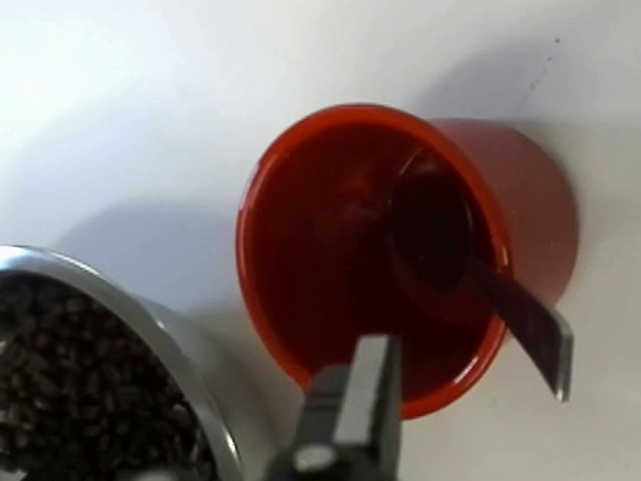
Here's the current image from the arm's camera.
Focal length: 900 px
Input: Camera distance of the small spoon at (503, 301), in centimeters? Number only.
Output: 21.3
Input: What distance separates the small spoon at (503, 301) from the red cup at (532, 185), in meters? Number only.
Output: 0.069
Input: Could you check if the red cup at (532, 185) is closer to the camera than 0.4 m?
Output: yes
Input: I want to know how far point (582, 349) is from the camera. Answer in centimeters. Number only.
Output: 31.1
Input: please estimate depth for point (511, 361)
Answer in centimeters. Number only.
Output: 32.8
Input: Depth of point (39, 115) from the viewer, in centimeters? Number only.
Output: 44.4
